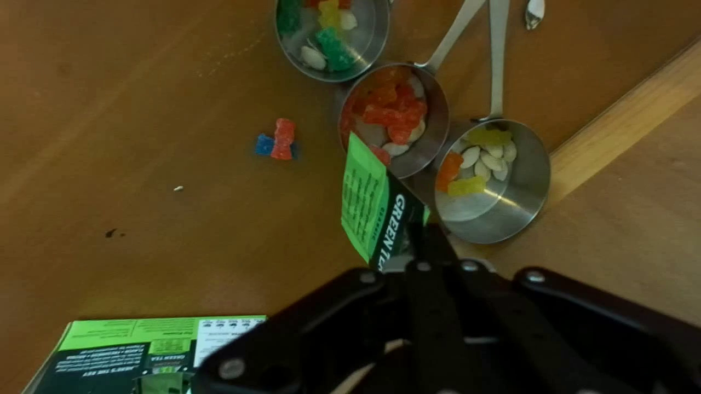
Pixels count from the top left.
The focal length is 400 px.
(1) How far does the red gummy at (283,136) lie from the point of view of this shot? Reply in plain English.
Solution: 0.251m or so.
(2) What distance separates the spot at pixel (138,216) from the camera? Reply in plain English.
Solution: I'd estimate 0.263m.
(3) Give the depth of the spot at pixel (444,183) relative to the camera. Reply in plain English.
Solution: Close to 0.290m.
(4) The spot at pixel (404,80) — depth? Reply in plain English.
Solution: Approximately 0.254m.
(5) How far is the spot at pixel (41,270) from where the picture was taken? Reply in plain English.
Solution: I'd say 0.263m.
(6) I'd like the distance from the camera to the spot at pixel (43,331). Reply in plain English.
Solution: I'd say 0.281m.
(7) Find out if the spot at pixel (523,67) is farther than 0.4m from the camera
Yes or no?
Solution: no
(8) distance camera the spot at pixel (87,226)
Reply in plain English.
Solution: The spot at pixel (87,226) sits about 0.258m away.
